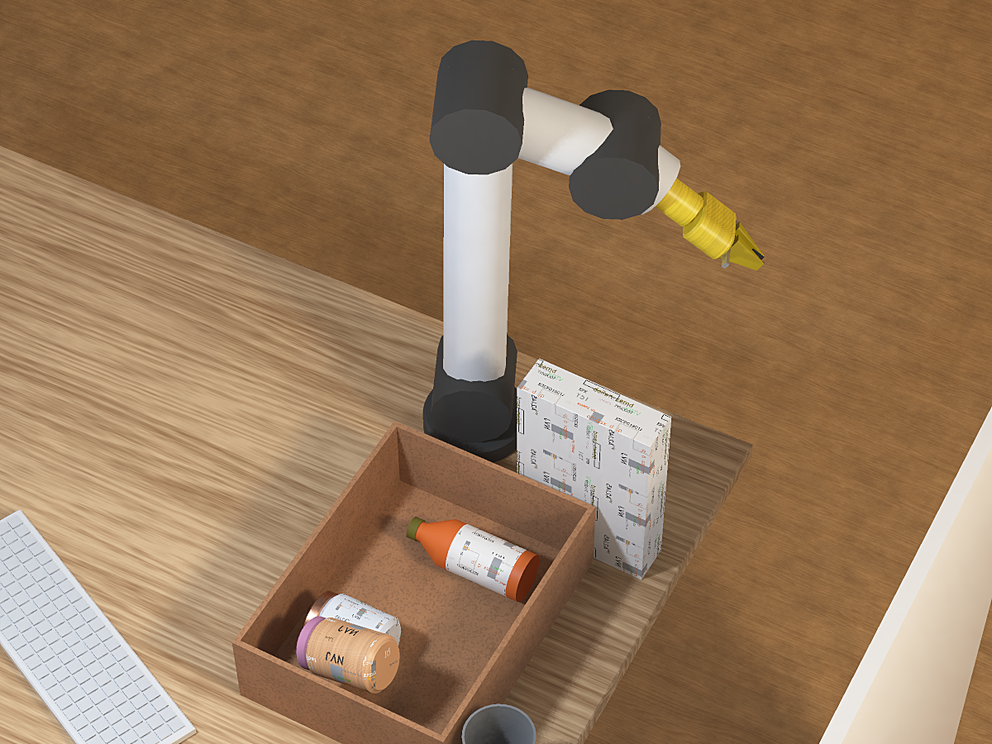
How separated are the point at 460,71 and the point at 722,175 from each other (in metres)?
2.196

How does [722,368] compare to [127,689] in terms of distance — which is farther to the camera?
[722,368]

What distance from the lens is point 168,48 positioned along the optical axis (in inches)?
208.01

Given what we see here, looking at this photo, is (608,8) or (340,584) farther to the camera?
(608,8)

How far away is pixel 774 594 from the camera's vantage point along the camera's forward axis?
435.4 centimetres

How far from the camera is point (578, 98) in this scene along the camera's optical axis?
5175mm

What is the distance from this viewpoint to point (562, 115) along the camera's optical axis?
2.935m

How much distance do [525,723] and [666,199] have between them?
66.8 centimetres

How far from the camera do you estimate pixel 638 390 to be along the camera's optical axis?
465.9cm

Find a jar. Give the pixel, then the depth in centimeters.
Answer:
[348, 653], 297.1 centimeters

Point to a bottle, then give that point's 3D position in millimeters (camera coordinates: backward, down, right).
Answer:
[477, 555], at (-3167, 239, -24)

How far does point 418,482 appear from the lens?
130.10 inches

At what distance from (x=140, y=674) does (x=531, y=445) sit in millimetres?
577

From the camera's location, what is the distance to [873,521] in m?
4.457

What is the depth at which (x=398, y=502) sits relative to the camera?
330.1 centimetres

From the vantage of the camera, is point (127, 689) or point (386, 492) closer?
point (127, 689)

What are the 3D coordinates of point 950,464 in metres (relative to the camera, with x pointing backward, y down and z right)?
(-4.540, 0.171, 0.845)

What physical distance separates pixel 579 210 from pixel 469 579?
6.182ft

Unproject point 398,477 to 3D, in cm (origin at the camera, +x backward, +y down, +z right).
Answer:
(-331.7, 14.3, -13.2)
